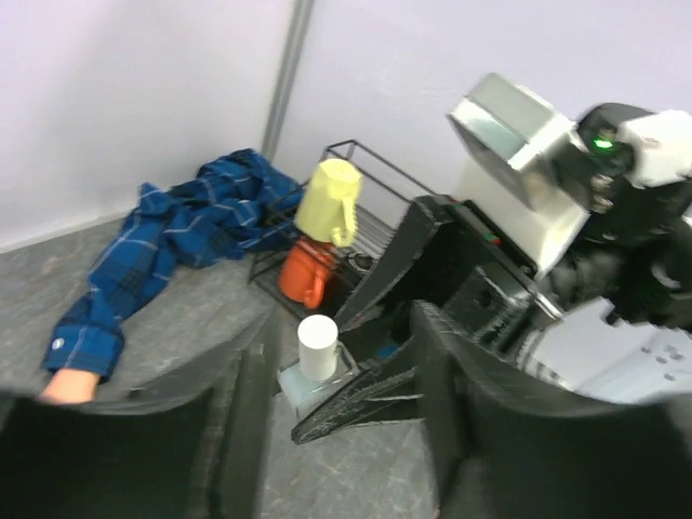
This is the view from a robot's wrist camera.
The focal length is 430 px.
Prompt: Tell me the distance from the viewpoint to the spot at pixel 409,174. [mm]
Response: About 849 millimetres.

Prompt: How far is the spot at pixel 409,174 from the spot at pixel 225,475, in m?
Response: About 0.812 metres.

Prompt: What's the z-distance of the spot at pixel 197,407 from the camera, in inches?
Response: About 2.6 inches.

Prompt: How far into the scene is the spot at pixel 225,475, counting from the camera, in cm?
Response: About 7.7 centimetres.

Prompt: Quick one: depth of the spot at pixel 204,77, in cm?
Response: About 76.5 centimetres.

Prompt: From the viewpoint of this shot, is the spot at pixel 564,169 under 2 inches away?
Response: No.

